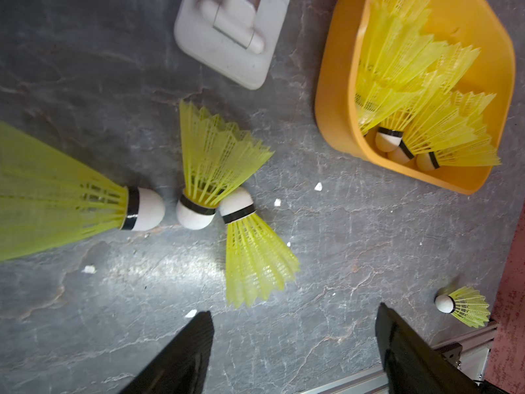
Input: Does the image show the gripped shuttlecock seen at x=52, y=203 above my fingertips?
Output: Yes.
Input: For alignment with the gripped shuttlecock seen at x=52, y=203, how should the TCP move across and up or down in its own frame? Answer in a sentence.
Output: The gripper should go 11.5 centimetres to the left and 3.8 centimetres up.
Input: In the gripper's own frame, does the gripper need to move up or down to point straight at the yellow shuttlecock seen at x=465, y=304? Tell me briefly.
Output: It's down in the gripper's frame.
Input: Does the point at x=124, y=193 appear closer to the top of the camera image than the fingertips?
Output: Yes.
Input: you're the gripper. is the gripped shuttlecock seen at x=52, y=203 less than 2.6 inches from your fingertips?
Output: no
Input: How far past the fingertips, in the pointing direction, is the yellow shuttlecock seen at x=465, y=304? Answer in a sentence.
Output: Moving straight along its axis, the tool tip reaches the level of the yellow shuttlecock seen at x=465, y=304 after 19.9 centimetres.
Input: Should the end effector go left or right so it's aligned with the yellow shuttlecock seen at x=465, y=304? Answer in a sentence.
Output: Aligning the TCP with the yellow shuttlecock seen at x=465, y=304 requires a shift to the right.
